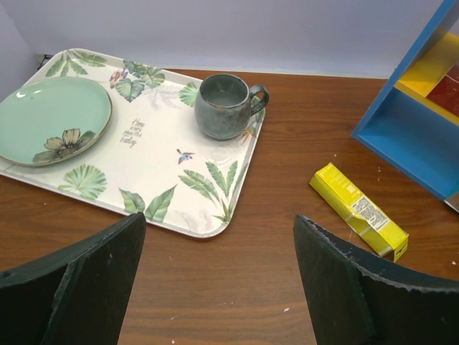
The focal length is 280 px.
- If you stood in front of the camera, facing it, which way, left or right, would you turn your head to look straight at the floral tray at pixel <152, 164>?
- right
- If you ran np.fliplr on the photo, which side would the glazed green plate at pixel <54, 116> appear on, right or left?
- right
